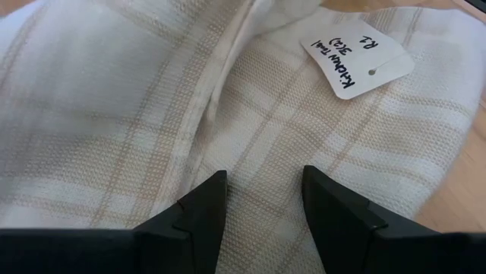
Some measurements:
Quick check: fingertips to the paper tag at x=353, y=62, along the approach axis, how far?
Close to 26 millimetres.
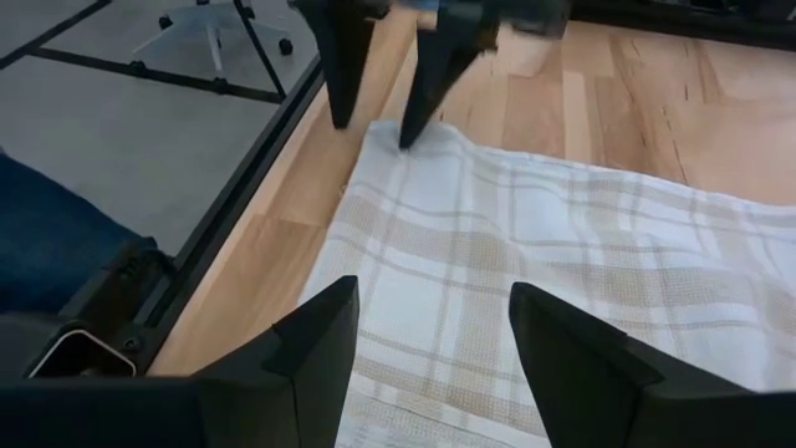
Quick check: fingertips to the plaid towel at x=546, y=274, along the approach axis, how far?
Close to 94 millimetres.
